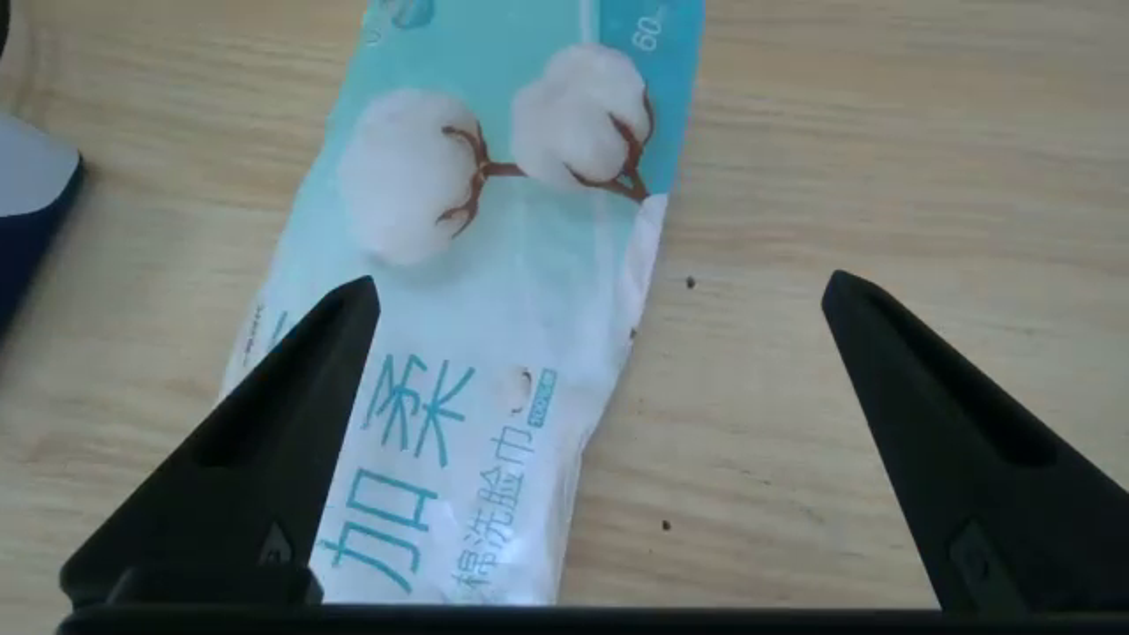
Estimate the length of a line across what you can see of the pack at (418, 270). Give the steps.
Physical size ≈ 10.3 cm
Edges: (286, 230), (633, 337)
Apparent size = √((633 − 286)² + (337 − 230)²) = 363 px
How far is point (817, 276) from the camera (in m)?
0.217
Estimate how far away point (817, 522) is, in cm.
19.6
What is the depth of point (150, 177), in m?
0.235
